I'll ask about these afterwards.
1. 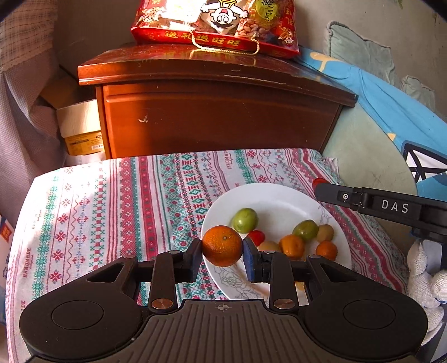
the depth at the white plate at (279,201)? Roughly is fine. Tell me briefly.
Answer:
30 cm or so.
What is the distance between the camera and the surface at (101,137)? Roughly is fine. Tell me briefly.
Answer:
About 42 cm.
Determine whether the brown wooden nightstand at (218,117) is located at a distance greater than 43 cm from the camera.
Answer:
no
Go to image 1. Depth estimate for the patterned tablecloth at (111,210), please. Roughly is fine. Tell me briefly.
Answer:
Its depth is about 25 cm.
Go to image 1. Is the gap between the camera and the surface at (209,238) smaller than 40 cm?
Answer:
yes
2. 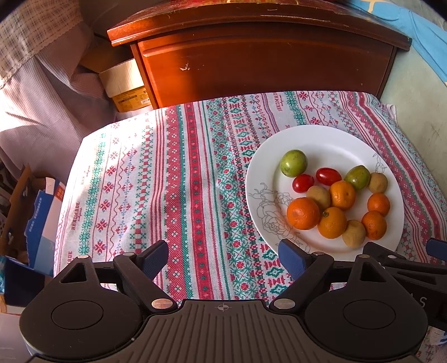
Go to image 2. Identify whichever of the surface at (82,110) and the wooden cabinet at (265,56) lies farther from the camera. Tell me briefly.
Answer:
The surface at (82,110) is deeper.
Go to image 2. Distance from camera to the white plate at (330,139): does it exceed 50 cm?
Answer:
no
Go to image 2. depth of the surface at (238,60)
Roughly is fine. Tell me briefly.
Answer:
I'd say 27 cm.
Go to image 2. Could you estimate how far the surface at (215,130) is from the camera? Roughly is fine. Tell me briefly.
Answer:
It's 29 cm away.
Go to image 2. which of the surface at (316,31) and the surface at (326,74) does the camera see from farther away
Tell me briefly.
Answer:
Probably the surface at (326,74).
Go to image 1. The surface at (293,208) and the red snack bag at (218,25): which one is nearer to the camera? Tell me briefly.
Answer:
The surface at (293,208) is closer.
